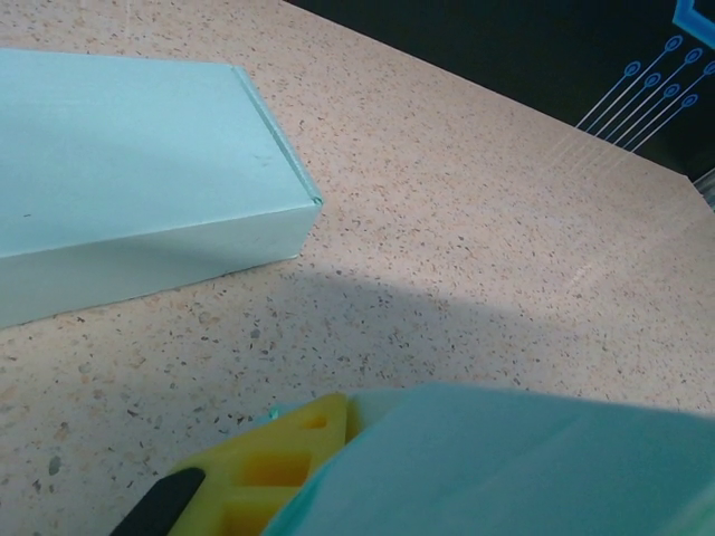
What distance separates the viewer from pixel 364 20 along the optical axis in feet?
1.399

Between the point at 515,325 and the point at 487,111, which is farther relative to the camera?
the point at 487,111

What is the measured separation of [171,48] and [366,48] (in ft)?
0.653

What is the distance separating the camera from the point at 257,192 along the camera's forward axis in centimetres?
19.0

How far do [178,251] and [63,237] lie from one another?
0.134 ft

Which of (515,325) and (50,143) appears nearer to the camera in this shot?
(50,143)

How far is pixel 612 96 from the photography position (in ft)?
1.729

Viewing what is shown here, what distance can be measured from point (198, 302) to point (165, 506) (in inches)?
5.84

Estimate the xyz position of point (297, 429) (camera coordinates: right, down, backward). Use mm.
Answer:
(-11, 29, -78)

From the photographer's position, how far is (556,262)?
13.68 inches

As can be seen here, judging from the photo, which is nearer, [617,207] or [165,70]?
[165,70]

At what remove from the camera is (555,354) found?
282 mm

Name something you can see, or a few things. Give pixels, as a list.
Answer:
- teal panel (514, 457)

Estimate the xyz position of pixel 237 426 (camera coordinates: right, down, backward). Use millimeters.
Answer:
(-48, 63, -172)

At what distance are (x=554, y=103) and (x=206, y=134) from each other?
0.472 metres

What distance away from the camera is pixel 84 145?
165 millimetres

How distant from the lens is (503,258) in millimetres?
318

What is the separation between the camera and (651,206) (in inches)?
20.37
